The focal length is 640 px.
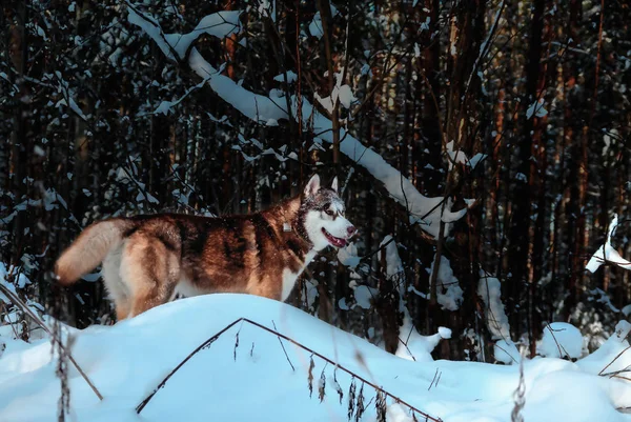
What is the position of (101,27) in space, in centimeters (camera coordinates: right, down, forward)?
(-294, -252, 881)

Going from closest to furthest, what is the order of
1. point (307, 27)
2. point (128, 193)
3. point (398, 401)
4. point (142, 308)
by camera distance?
point (398, 401) < point (142, 308) < point (307, 27) < point (128, 193)

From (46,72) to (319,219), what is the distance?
454 centimetres

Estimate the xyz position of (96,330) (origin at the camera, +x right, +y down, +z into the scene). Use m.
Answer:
(-0.97, 0.53, 2.85)

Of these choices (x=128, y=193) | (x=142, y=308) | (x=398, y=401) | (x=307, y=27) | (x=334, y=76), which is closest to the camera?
(x=398, y=401)

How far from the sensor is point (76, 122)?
33.2 ft

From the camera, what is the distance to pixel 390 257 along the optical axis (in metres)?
7.81

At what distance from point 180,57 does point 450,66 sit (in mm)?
2947

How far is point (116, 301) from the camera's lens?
5395 mm

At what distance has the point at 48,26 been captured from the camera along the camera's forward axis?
8.95m

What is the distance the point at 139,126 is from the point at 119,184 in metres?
2.21

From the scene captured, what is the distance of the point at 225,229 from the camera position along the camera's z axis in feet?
19.4

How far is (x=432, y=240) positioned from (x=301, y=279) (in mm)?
1835

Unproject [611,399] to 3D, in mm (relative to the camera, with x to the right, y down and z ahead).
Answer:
(1213, 772, 2625)

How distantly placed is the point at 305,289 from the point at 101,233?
3086 millimetres

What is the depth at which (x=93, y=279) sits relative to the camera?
923cm

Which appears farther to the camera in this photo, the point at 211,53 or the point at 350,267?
the point at 211,53

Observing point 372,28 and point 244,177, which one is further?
point 244,177

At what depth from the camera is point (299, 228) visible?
6.36 metres

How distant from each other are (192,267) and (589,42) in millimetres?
14963

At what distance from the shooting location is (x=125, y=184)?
32.8 ft

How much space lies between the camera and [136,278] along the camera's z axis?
5199mm

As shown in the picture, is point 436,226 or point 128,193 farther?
point 128,193
